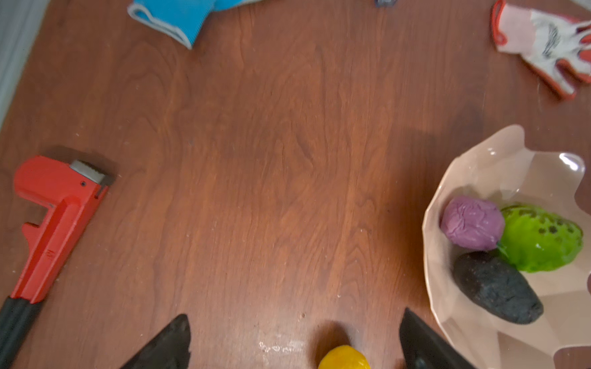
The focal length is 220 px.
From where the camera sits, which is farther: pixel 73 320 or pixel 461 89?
pixel 461 89

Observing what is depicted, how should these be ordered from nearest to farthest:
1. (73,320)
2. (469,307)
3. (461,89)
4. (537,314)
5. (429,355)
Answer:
(429,355), (73,320), (537,314), (469,307), (461,89)

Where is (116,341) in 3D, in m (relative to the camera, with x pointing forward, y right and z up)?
(0.206, -0.167, -0.137)

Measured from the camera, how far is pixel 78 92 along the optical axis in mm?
226

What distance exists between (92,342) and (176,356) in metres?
0.20

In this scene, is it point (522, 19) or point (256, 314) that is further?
point (522, 19)

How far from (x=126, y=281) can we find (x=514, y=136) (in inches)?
17.09

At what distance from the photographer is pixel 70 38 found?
0.758 feet

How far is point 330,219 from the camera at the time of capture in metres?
0.26

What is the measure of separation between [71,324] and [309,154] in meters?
0.28

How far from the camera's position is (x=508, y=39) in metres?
0.35

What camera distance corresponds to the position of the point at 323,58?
286 millimetres

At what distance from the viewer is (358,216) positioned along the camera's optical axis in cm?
26.9

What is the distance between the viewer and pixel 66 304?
0.661 ft

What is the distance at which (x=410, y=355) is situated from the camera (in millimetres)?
82

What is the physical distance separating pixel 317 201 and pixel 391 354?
0.19 meters

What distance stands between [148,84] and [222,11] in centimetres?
11.4

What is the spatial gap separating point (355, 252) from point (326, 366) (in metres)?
0.11

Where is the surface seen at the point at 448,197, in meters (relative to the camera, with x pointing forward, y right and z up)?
(0.269, 0.185, -0.015)

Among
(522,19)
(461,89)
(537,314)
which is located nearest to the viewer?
(537,314)

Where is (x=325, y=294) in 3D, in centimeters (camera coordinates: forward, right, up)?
(25.0, 3.4, -11.7)

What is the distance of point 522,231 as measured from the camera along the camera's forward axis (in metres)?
0.24

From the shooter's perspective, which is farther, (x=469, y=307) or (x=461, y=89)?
(x=461, y=89)
